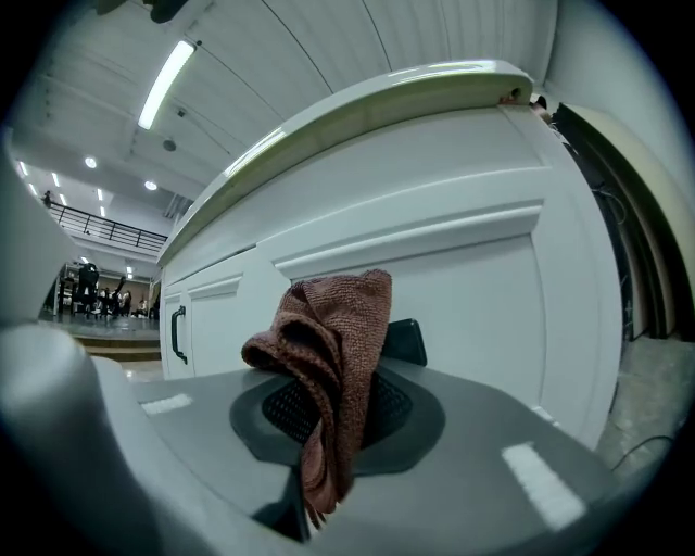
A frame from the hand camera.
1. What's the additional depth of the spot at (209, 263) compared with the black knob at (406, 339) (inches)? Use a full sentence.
The depth gap between the black knob at (406, 339) and the farther spot at (209, 263) is 5.9 inches.
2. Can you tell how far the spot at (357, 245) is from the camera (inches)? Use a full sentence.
The z-distance from the camera to the spot at (357, 245) is 4.7 inches.
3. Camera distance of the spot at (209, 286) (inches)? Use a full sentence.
The distance between the lens and the spot at (209, 286) is 8.8 inches.
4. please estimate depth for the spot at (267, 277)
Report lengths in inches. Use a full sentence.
Looking through the camera, the spot at (267, 277) is about 6.3 inches away.
